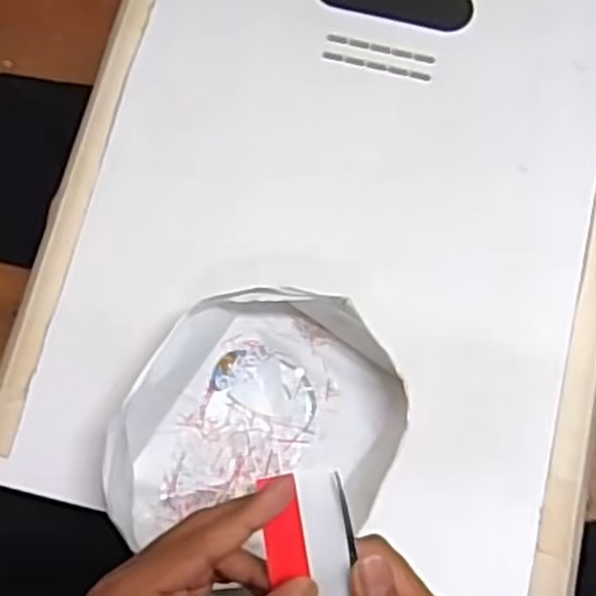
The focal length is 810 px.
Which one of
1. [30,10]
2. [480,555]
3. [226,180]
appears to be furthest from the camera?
[30,10]

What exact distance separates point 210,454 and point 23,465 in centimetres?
12.4

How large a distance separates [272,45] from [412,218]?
6.78 inches

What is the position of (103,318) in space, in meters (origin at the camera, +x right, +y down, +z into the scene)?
(-0.135, 0.014, 0.559)

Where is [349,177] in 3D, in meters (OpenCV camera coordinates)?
(0.037, -0.088, 0.596)

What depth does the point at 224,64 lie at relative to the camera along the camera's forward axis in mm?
613

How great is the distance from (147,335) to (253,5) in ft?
0.873

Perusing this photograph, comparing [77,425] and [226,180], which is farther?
[226,180]

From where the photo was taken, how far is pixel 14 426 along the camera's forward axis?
0.530m

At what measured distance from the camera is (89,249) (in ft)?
1.868

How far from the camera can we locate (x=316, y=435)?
53.1 cm

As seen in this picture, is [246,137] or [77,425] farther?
[246,137]

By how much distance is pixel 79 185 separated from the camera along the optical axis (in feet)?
1.900

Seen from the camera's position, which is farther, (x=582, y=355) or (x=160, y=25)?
(x=160, y=25)

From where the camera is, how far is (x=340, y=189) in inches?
23.38

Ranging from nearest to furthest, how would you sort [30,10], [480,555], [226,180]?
[480,555] → [226,180] → [30,10]

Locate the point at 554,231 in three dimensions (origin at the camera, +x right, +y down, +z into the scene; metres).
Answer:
(0.179, -0.047, 0.580)

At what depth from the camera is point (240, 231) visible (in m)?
0.589

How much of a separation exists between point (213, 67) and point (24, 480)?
1.072 feet

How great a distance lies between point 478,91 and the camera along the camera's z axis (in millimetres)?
610

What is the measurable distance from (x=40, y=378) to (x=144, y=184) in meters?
0.156

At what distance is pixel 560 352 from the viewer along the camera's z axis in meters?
0.558

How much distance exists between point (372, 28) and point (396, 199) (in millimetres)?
139
